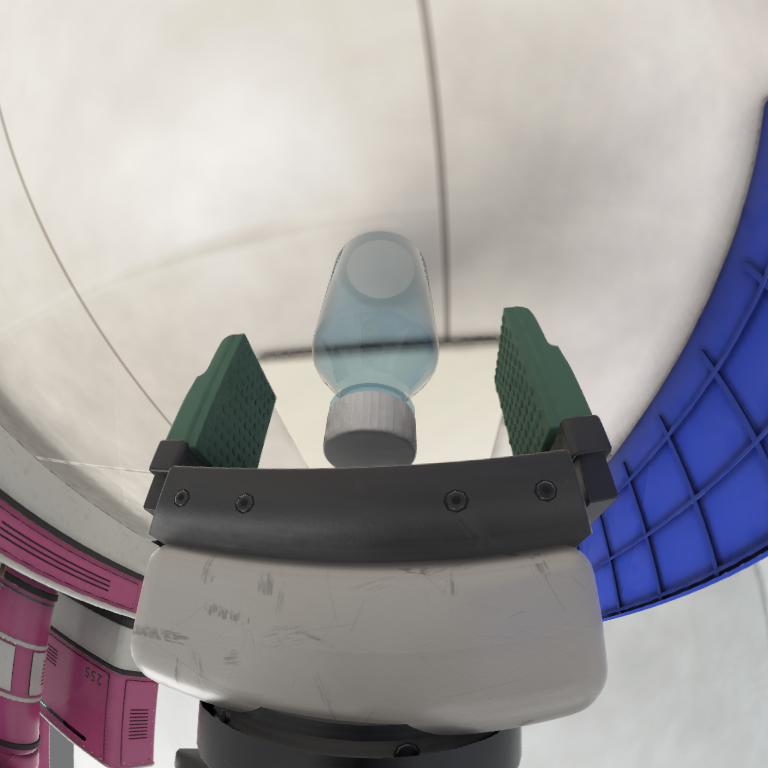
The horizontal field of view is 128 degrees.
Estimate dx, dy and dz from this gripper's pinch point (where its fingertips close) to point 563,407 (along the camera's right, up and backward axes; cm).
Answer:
(4.9, -1.6, 5.2)

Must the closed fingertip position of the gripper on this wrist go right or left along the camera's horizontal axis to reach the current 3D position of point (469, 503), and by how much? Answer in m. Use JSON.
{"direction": "right", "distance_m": 0.019}

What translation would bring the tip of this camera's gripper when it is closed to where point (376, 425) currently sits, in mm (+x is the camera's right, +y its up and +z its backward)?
(1, -23, 27)

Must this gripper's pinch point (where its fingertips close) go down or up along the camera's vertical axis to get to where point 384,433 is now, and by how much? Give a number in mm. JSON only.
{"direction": "down", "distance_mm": 26}

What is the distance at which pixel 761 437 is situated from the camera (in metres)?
0.132

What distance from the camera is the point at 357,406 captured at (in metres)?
0.110

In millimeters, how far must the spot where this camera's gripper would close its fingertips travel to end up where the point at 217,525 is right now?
86

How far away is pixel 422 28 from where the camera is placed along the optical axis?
98mm

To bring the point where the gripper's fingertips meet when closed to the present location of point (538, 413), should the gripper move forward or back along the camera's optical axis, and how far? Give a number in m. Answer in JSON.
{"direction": "back", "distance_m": 0.048}

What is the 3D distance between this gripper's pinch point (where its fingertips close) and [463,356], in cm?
12.3

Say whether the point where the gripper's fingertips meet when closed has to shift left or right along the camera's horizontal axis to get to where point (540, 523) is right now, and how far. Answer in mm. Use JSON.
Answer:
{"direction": "right", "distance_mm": 32}

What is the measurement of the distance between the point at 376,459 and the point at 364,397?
0.072ft

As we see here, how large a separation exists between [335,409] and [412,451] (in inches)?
1.16

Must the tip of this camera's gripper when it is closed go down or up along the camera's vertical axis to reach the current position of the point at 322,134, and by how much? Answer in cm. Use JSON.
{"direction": "up", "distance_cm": 11.8}

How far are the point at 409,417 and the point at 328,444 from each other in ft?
0.093

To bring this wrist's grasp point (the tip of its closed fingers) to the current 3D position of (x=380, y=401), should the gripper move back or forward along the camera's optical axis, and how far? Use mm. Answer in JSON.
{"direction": "back", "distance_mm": 20}

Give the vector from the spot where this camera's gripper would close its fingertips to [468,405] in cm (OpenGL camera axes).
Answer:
(7.3, -2.8, -14.6)

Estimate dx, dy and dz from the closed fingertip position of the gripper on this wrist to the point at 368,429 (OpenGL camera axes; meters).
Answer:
(-0.001, -0.024, 0.028)

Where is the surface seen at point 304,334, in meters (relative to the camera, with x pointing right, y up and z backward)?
(-0.057, 0.036, -0.241)

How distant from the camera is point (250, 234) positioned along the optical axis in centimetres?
18.4
